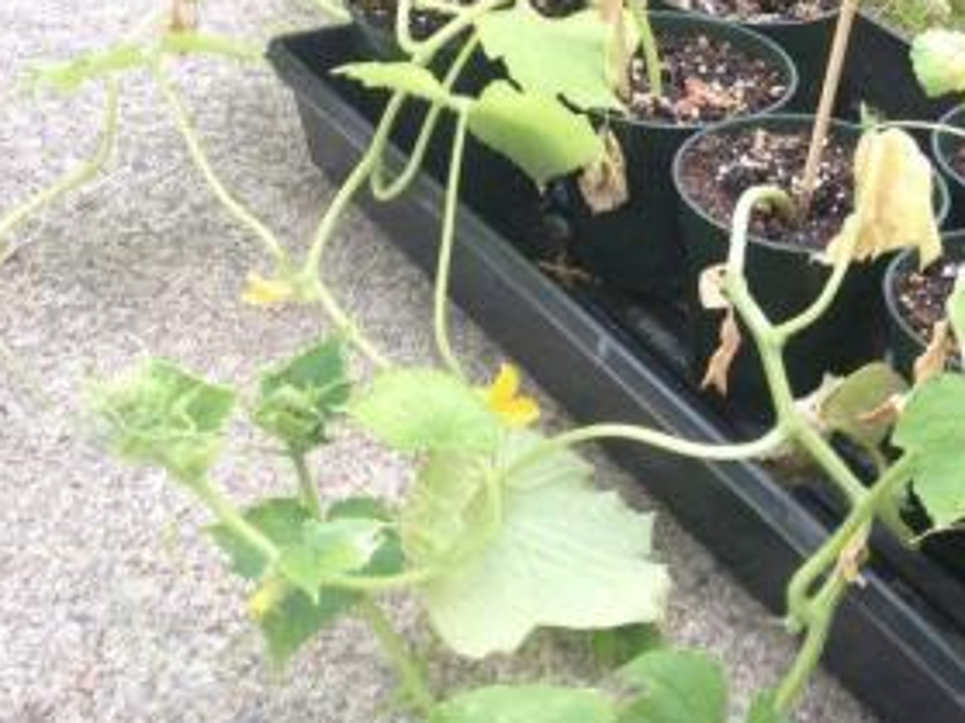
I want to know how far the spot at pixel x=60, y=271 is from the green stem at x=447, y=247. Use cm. approx 20.9 centimeters
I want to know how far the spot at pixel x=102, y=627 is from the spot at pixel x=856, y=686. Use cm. approx 27.5 centimeters
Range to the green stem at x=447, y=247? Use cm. Around 102.9 centimeters.
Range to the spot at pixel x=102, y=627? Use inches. 37.4 inches, roughly.
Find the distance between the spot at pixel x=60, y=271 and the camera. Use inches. It's 44.5 inches away.
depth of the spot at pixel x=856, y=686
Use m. 0.953 meters from the camera.
